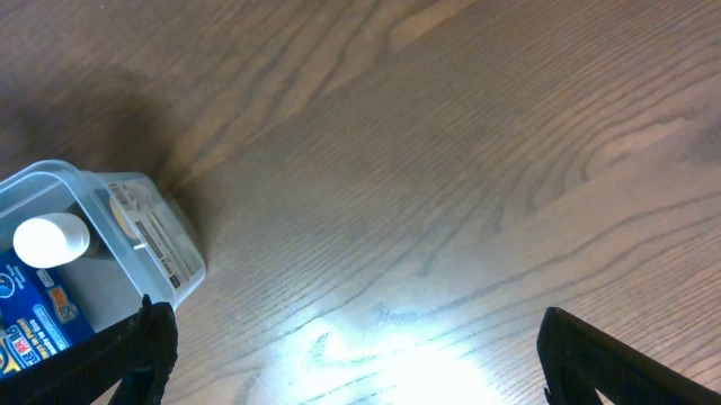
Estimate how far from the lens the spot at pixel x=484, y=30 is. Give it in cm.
approximately 29.9 cm
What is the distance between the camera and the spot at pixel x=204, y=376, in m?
approximately 0.340 m
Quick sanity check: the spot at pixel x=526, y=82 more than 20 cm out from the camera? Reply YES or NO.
YES
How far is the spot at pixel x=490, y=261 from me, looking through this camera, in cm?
approximately 32.6 cm
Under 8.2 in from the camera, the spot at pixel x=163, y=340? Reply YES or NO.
YES
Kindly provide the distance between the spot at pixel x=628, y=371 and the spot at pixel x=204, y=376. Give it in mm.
approximately 361 mm
